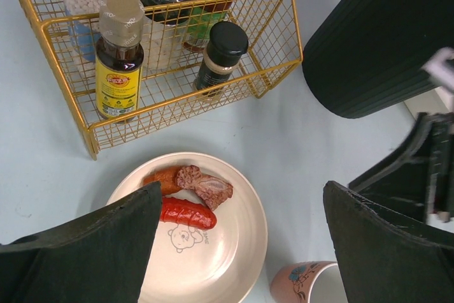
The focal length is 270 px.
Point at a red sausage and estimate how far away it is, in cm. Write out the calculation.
Location: (182, 212)
Edge pixels: (186, 225), (191, 201)
Apparent span = √((191 - 186)² + (225 - 201)²) = 25 px
Physical span ≈ 2.7 cm
Distance = focal length × physical span / apparent span = 270 × 2.7 / 25 = 29.2 cm
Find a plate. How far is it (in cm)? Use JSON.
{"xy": [206, 263], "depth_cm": 34.1}
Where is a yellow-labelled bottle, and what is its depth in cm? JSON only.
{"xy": [118, 48], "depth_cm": 20.3}
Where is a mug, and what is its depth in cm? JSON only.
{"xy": [307, 282], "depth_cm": 28.6}
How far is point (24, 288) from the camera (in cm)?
5.7
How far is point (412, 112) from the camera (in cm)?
58.5
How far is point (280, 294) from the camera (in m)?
0.333
